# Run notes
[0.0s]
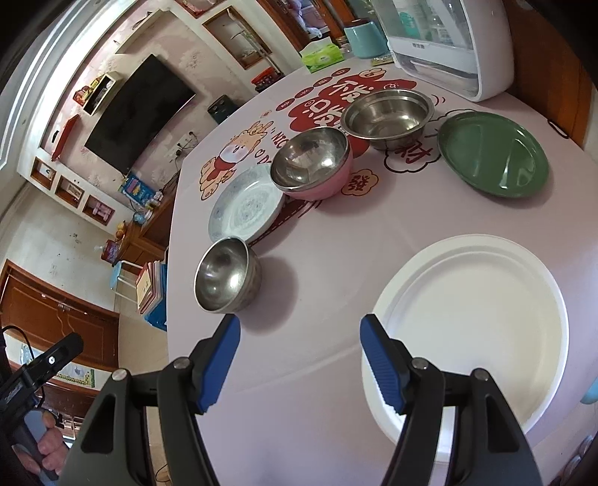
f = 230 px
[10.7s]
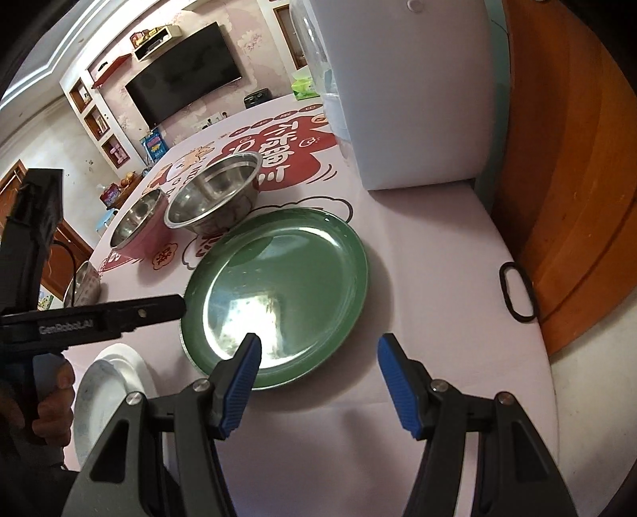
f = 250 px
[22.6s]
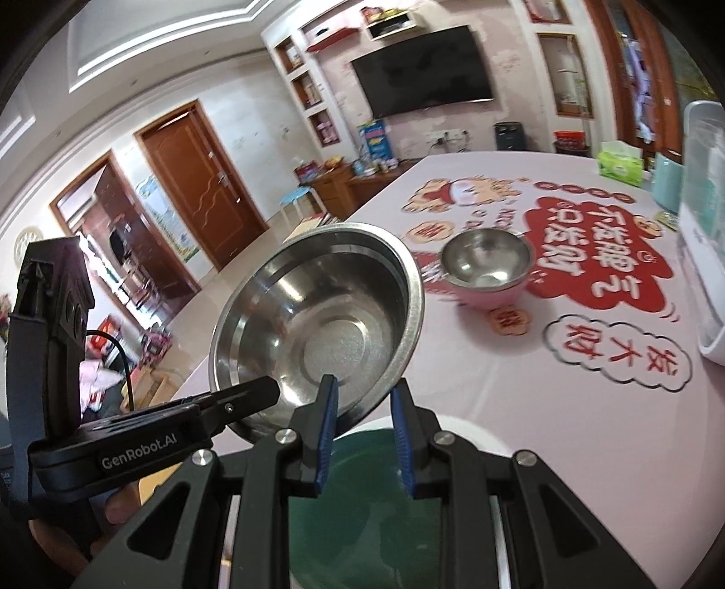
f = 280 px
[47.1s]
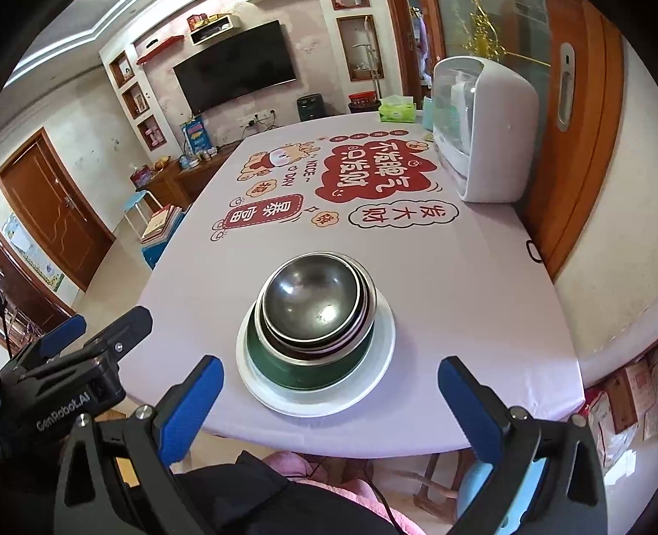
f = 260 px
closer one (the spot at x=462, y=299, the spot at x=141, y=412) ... The spot at x=141, y=412.
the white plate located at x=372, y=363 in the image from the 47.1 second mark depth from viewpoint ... 29.4 cm.
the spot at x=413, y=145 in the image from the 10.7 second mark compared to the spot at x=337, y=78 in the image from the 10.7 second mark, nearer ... The spot at x=337, y=78 in the image from the 10.7 second mark.
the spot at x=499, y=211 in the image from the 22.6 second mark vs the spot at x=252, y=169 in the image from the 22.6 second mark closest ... The spot at x=499, y=211 in the image from the 22.6 second mark.
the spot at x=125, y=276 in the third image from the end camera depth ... 32.2 cm.
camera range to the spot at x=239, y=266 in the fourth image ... 48.9 cm.
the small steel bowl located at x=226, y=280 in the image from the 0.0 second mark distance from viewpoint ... 32.2 cm.
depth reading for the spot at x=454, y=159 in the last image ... 42.8 cm.
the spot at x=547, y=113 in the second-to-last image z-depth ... 118.3 cm.
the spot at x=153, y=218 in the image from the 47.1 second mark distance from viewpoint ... 120.0 cm.
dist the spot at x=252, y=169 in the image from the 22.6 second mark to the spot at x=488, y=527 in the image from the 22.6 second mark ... 392.9 cm.
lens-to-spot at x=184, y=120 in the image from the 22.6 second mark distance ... 227.4 cm.
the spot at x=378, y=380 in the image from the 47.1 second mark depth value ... 27.9 cm.
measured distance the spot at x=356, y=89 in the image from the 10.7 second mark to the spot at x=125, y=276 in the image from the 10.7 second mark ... 42.9 cm.
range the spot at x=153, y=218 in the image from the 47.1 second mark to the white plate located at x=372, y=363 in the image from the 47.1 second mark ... 145.2 cm.
